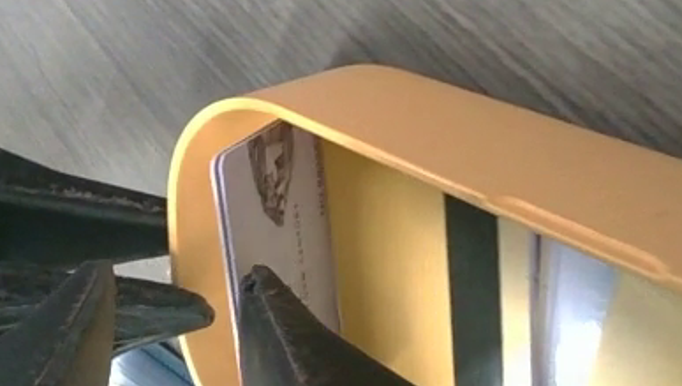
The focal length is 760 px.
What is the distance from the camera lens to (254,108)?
0.479 feet

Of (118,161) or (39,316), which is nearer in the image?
(39,316)

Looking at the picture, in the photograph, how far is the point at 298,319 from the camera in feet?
0.359

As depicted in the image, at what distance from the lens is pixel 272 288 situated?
0.124m

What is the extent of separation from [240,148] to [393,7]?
0.150 feet

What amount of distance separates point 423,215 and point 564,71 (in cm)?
4.3

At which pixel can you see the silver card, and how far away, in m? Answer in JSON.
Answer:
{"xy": [275, 219], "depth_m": 0.184}

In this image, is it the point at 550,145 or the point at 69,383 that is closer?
the point at 69,383

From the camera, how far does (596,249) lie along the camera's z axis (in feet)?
0.353

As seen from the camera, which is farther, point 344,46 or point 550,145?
point 344,46

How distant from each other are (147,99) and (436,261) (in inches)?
4.95

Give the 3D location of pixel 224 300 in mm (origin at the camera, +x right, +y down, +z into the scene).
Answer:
(-30, 27, 191)

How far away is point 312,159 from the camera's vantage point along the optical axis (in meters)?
0.185

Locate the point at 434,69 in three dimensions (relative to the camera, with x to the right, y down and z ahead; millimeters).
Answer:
(19, -26, 170)

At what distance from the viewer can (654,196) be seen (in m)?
0.122

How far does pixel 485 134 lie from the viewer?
138 mm

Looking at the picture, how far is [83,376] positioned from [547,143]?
84mm

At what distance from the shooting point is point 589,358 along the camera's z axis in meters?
0.152
